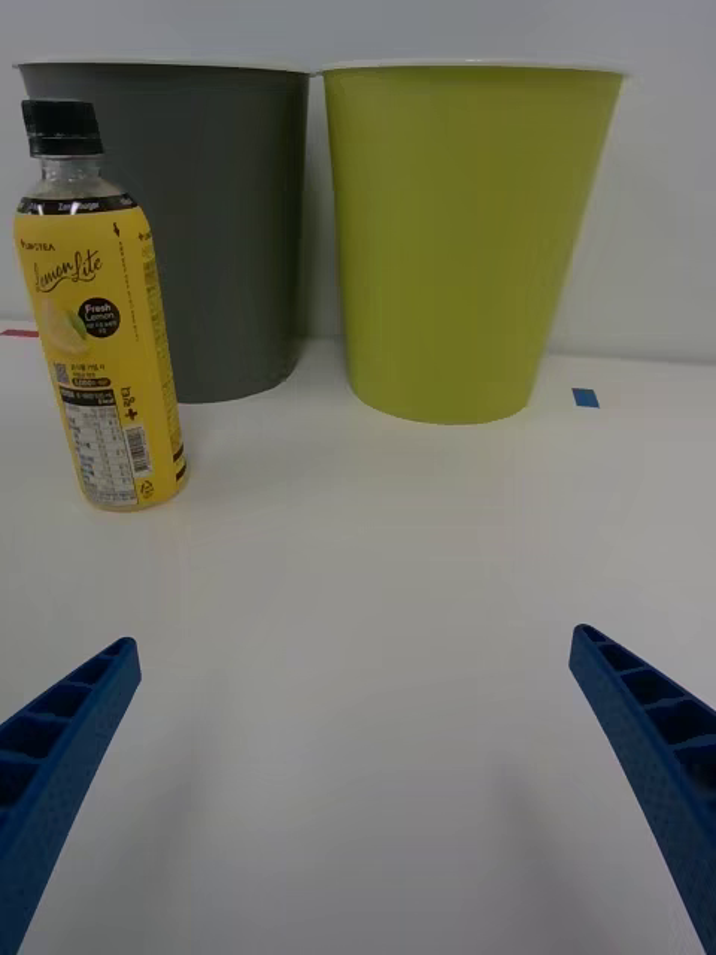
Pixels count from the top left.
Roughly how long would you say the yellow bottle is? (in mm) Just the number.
205
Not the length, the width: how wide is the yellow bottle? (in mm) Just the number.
61
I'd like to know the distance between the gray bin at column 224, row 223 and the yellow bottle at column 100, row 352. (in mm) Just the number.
163
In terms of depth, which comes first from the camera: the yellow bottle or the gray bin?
yellow bottle
